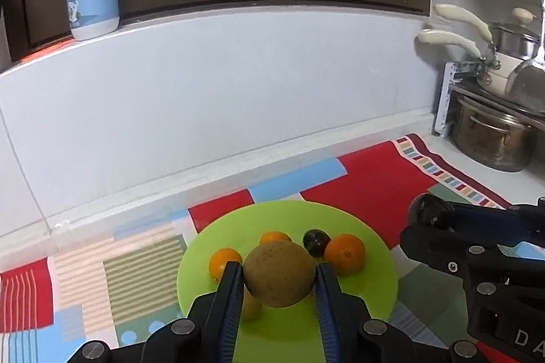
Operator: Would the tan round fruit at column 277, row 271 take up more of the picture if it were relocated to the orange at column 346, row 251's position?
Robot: No
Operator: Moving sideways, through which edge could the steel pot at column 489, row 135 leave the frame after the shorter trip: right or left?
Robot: Right
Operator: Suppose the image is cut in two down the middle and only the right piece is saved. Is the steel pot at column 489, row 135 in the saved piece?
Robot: Yes
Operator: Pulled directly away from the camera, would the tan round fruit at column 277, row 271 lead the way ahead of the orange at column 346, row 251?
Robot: No
